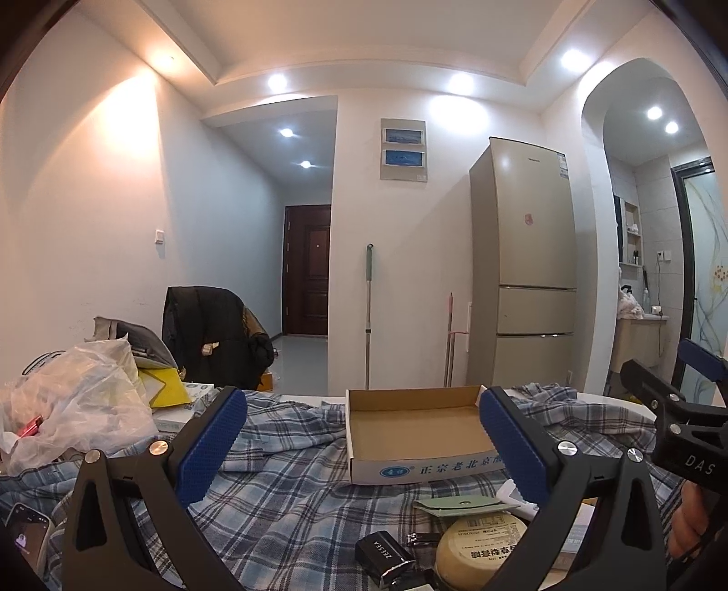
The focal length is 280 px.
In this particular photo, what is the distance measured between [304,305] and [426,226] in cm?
307.5

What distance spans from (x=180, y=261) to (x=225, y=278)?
2.611 feet

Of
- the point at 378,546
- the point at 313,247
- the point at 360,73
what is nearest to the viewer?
the point at 378,546

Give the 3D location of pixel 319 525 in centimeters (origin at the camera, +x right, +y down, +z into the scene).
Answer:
(-4.0, 19.5, 19.1)

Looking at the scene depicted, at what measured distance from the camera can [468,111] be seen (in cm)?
162.6

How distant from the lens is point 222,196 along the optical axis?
2416 mm

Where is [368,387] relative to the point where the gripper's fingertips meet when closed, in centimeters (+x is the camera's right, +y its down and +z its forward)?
(3.1, 49.5, 166.9)

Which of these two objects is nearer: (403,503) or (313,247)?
(403,503)

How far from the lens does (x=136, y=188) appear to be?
1.234 m

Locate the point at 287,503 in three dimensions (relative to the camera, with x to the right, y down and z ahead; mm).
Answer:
(-77, 197, 223)

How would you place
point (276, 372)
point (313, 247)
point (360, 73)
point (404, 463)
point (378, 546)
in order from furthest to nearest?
point (313, 247), point (276, 372), point (360, 73), point (404, 463), point (378, 546)

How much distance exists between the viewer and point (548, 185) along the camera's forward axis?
117.7 centimetres

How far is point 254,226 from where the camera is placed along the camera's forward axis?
3.256 metres

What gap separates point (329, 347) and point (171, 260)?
138.9 cm

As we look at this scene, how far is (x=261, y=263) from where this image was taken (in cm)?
360.3

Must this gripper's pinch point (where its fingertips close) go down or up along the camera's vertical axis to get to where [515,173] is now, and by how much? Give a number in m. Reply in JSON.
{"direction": "up", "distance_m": 0.736}

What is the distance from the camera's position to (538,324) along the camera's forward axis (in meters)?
1.253

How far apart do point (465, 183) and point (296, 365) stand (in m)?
2.415

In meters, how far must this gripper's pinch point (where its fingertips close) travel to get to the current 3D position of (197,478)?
0.087

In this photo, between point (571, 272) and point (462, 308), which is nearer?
point (571, 272)

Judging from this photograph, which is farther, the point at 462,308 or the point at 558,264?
the point at 462,308

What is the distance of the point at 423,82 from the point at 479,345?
1.899m

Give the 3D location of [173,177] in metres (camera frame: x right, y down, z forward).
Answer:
(-1.456, -0.996, 1.607)

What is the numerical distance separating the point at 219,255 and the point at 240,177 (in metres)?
0.999

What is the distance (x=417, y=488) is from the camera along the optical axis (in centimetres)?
24.2

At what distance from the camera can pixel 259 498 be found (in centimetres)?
22.3

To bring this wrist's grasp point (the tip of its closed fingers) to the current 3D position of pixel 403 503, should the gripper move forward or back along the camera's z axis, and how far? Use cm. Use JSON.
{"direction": "forward", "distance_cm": 9.5}
